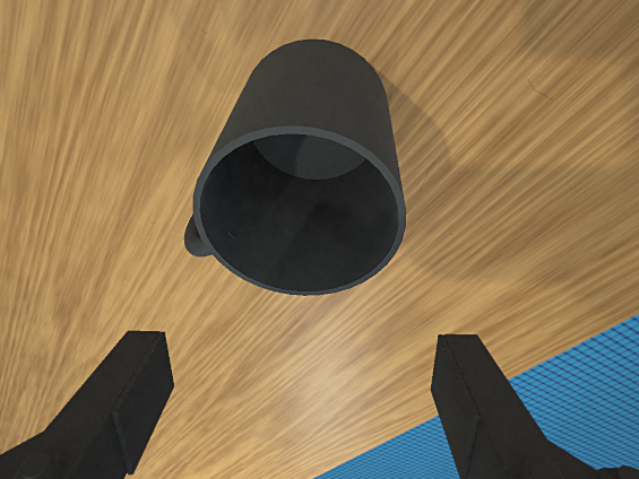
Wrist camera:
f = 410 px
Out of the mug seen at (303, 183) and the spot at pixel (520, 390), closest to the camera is the mug seen at (303, 183).
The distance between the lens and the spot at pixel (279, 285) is 202 mm.
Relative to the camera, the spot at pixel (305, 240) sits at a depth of 230 mm.
